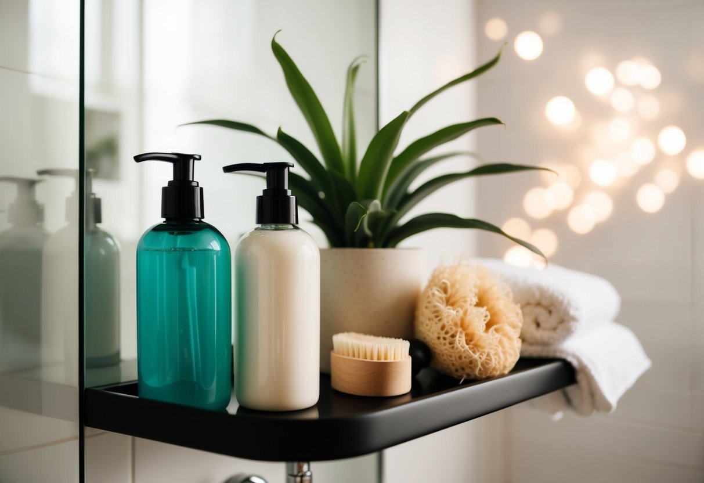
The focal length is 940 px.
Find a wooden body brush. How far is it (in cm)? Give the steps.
Pixel: (369, 364)
Edge pixels: (330, 357), (410, 372)
Span in pixels = sqrt((410 - 330)**2 + (372 - 357)**2) = 81 px
Real span ~ 6.4 cm
Depth = focal length * real span / span in pixels = 940 * 6.4 / 81 = 74.3 cm
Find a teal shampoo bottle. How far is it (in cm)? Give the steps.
Pixel: (183, 298)
Edge pixels: (177, 152), (189, 404)
Span in pixels = sqrt((189 - 177)**2 + (404 - 152)**2) = 252 px
Real span ~ 18.8 cm
Depth = focal length * real span / span in pixels = 940 * 18.8 / 252 = 70.1 cm
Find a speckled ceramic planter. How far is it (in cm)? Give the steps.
Pixel: (368, 294)
Edge pixels: (320, 327), (422, 254)
Span in pixels = sqrt((422 - 320)**2 + (327 - 254)**2) = 125 px
Real span ~ 11.1 cm
Depth = focal length * real span / span in pixels = 940 * 11.1 / 125 = 83.5 cm
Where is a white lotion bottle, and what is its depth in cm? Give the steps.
Pixel: (277, 302)
Edge pixels: (273, 162), (280, 410)
Span in pixels = sqrt((280 - 273)**2 + (410 - 162)**2) = 248 px
Real span ~ 18.4 cm
Depth = focal length * real span / span in pixels = 940 * 18.4 / 248 = 69.7 cm
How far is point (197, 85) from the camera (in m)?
0.868
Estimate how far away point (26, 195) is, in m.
0.734
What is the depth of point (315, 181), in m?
0.849
